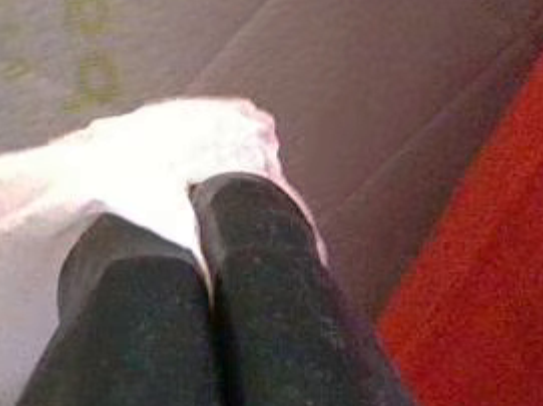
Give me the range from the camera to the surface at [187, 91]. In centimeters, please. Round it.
27 cm
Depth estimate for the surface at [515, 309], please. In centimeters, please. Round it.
23 cm
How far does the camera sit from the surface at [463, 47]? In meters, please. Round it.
0.30 m
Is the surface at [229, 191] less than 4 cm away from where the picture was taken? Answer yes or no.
No
